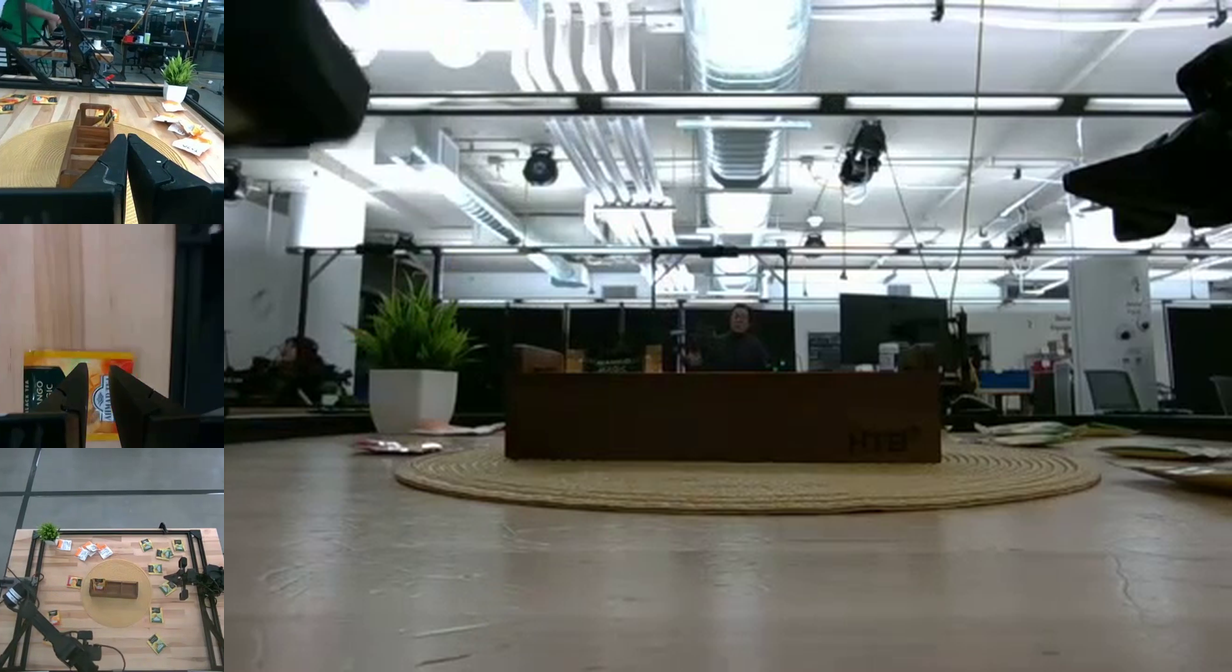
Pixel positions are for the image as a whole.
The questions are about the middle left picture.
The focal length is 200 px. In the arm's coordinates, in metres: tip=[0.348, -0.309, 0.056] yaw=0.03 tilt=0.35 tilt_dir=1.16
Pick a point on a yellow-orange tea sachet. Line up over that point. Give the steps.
Yellow-orange tea sachet: at (96, 381)
Where the gripper would land: (87, 361)
Gap right in the image ~ 0.007 m
Gap up in the image ~ -0.015 m
Image right, in the arm's axes = (cos(yaw), sin(yaw)) = (cos(0.03), sin(0.03)) = (1.000, 0.030)
Image up, in the arm's axes = (-sin(yaw), cos(yaw)) = (-0.030, 1.000)
Move = gap right * image right + gap up * image up = 0.007 * (1.000, 0.030) + (-0.015) * (-0.030, 1.000) = (0.007, -0.015) m
Goal = tip + move = (0.348, -0.309) + (0.007, -0.015) = (0.355, -0.324) m
Distance to move = sqrt(0.007**2 + (-0.015)**2) = 0.017 m
Already lined up (within 0.02 m)? 0.017 < 0.02, so yes
